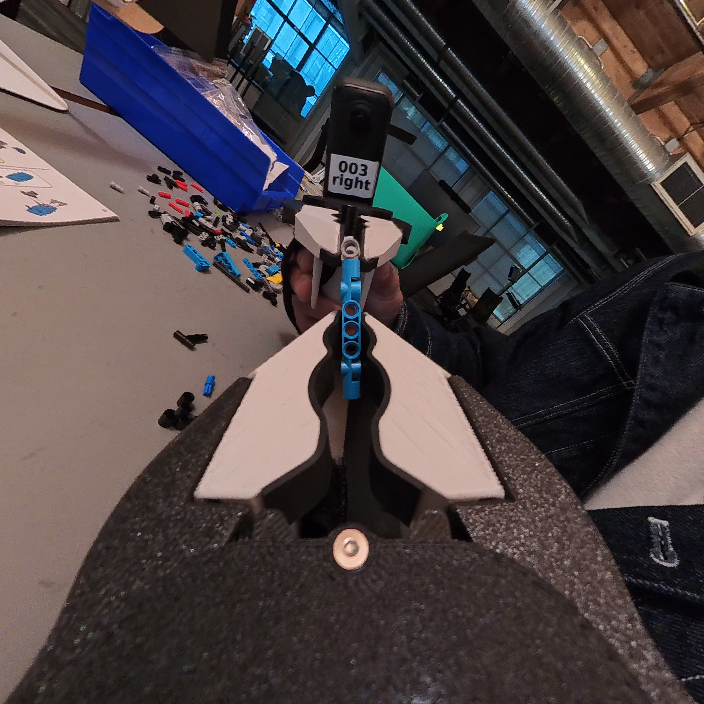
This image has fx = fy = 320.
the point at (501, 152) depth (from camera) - 467 cm
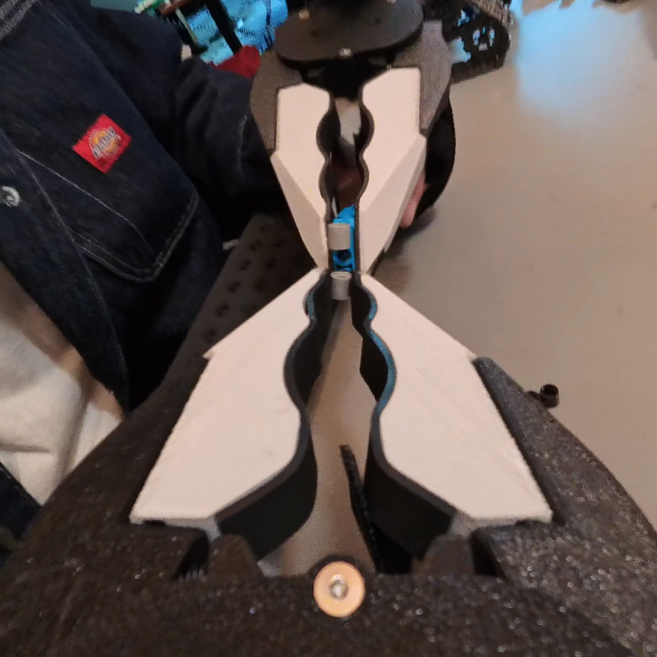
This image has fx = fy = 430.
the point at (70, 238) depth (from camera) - 25 cm
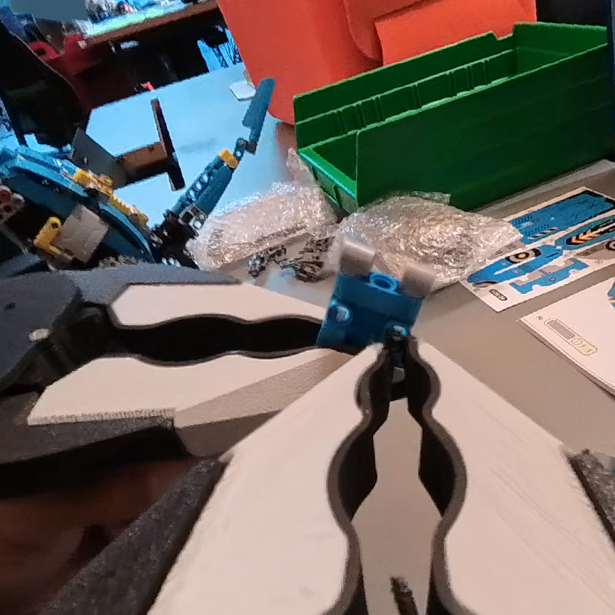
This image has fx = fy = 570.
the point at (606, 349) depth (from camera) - 32 cm
